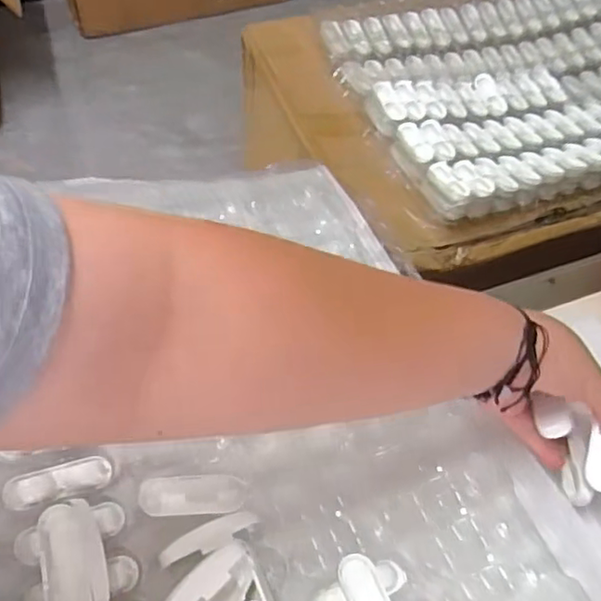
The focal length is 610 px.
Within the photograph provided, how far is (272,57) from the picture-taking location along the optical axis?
0.840 metres

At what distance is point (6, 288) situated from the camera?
18.5 cm

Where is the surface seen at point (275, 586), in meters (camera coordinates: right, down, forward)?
(-0.016, 0.181, 0.386)

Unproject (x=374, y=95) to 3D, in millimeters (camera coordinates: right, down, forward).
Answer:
(94, -263, 792)

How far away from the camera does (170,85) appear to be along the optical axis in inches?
61.35

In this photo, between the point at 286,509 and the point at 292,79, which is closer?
the point at 286,509

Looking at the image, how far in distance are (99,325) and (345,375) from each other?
0.129 m

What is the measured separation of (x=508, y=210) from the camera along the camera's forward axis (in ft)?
2.264

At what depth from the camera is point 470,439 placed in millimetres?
445

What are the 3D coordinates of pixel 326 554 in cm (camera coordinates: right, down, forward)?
(1.7, 16.6, 40.2)

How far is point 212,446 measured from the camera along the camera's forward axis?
412mm

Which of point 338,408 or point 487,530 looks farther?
point 487,530

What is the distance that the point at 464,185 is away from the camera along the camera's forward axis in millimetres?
664

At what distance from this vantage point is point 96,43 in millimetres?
1722

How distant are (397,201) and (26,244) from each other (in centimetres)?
54.2

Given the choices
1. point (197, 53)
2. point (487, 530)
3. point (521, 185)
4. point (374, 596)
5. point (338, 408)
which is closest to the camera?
point (338, 408)

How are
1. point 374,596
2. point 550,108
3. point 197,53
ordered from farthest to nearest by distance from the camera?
1. point 197,53
2. point 550,108
3. point 374,596

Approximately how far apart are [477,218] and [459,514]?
36.4 centimetres

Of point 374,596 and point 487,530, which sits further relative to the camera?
point 487,530

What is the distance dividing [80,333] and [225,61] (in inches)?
58.68

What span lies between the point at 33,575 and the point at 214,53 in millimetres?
1545

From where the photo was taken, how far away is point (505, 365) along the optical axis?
36.2 centimetres

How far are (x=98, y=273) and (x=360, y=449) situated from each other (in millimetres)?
279
